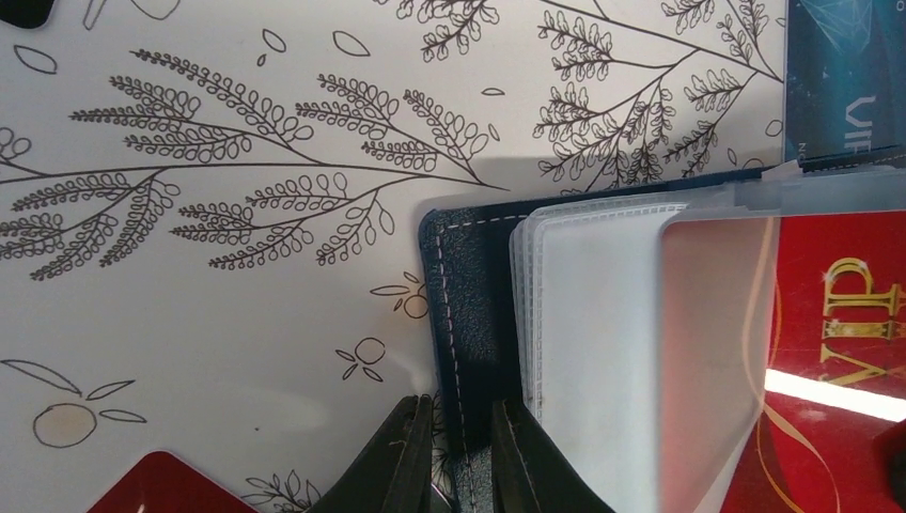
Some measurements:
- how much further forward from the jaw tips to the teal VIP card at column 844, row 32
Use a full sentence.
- Along the tool axis, the teal VIP card at column 844, row 32 sits beyond the tool tip by 6.9 centimetres.
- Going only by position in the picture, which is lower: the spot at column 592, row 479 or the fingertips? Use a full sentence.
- The spot at column 592, row 479 is lower in the picture.
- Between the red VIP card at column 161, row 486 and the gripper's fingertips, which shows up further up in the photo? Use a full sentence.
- In the photo, the gripper's fingertips appear further up.
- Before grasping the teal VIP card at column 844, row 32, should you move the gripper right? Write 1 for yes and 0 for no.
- 1
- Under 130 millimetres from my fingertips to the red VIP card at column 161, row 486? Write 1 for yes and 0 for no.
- 1
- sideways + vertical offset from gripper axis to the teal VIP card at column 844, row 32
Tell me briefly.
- Go 10.4 centimetres to the right and 7.4 centimetres up.
